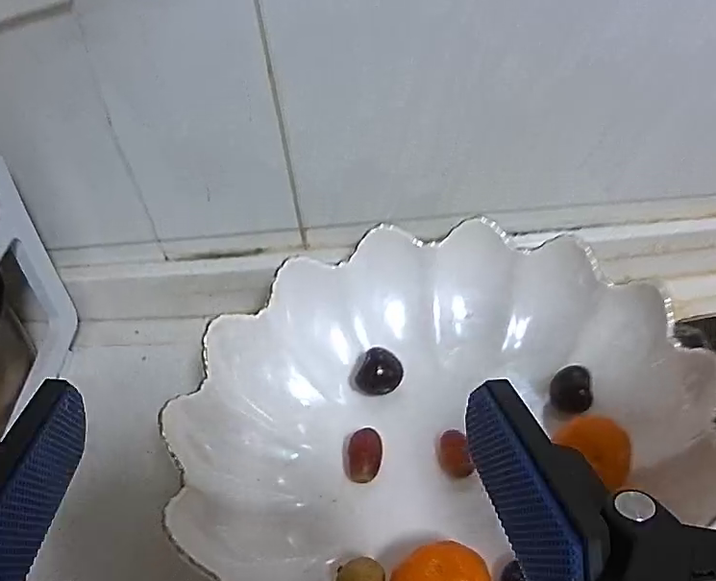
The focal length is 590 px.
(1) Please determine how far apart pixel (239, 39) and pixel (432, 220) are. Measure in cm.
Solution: around 17.5 cm
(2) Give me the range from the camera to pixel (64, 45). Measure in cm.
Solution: around 30.4 cm
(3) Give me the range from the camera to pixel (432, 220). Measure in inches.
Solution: around 15.7 in
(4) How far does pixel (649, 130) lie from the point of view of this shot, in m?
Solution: around 0.351 m
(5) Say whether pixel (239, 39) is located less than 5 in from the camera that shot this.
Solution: nope
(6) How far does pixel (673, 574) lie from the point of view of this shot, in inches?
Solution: around 2.6 in
